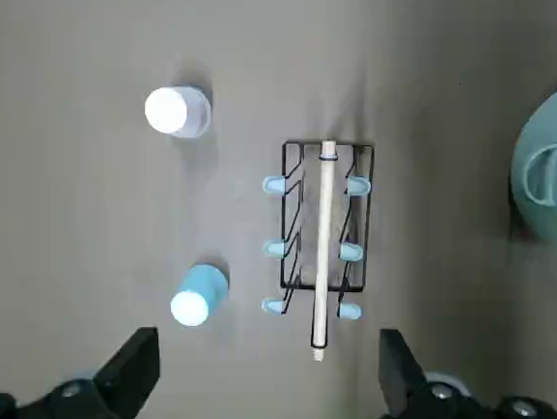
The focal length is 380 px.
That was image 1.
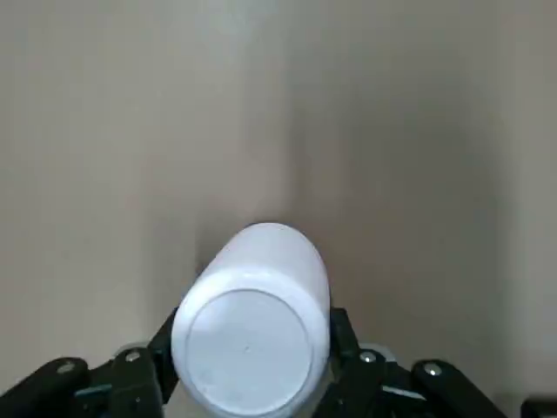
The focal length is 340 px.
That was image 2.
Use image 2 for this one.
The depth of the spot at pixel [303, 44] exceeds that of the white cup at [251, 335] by 3.8 inches.
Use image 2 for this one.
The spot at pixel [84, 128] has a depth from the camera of 8.7 inches.
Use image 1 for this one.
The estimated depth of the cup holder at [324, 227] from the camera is 15.6 inches.
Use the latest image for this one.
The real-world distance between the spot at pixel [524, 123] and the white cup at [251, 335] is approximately 8.2 inches.
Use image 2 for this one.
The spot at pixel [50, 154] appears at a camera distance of 8.7 inches.
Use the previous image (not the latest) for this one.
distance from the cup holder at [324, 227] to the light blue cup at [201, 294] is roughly 9.1 inches
